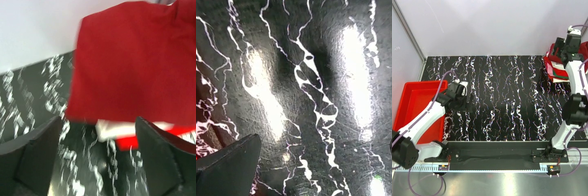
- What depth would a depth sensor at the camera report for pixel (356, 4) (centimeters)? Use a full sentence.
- Pixel (356, 4) is at a depth of 22.3 cm.
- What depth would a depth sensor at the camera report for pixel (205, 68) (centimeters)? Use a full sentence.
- Pixel (205, 68) is at a depth of 24.8 cm.
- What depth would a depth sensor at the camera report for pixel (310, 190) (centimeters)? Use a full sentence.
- Pixel (310, 190) is at a depth of 28.5 cm.
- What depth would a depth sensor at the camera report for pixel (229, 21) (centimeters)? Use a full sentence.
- Pixel (229, 21) is at a depth of 23.4 cm.
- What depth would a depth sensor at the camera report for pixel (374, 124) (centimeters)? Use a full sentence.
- Pixel (374, 124) is at a depth of 25.6 cm.
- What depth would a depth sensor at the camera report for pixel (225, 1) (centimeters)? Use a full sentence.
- Pixel (225, 1) is at a depth of 22.9 cm.
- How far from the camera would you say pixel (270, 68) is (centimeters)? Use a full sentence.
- Relative to the camera, pixel (270, 68) sits at a depth of 24.4 cm.
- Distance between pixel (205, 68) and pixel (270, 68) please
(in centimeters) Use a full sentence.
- The estimated distance from pixel (270, 68) to pixel (205, 68) is 6.4 cm.
